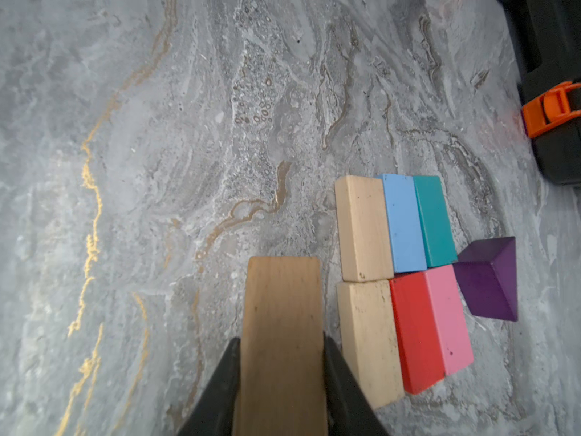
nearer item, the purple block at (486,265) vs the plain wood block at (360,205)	the plain wood block
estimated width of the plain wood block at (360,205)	3 cm
